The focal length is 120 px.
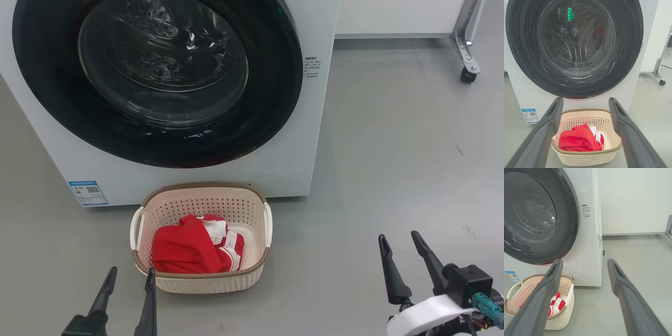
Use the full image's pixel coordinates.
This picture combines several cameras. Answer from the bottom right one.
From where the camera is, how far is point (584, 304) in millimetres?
579

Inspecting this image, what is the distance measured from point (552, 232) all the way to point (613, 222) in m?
0.702

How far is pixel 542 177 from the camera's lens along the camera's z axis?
0.352 metres

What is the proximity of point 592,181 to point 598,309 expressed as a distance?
533mm

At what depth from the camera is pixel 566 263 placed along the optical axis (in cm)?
56.2

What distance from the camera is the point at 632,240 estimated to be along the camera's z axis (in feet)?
3.633

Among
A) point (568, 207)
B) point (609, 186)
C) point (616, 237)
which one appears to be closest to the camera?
point (568, 207)

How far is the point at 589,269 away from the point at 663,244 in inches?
30.23

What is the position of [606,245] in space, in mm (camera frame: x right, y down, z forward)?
(168, -64, 1087)

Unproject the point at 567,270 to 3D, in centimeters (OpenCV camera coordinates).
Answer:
(-10.6, 9.7, 58.9)

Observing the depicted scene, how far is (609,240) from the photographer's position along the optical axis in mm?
1173

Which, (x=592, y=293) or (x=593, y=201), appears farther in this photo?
(x=592, y=293)

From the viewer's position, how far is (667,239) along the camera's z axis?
1.061 m

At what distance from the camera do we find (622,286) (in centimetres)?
7.9

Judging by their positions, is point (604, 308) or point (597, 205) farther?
point (604, 308)

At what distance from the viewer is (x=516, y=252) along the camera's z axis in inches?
20.54

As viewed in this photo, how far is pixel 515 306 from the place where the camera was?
48.7cm

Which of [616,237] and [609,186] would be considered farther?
[616,237]

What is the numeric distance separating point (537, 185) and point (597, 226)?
0.874 feet

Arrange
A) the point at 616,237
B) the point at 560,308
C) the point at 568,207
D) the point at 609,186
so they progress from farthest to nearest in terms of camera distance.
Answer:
the point at 616,237
the point at 609,186
the point at 560,308
the point at 568,207

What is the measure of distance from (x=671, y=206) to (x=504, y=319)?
4.290ft

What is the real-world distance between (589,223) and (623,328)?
436 millimetres

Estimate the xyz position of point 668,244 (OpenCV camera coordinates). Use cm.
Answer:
(66.5, -5.9, 98.5)
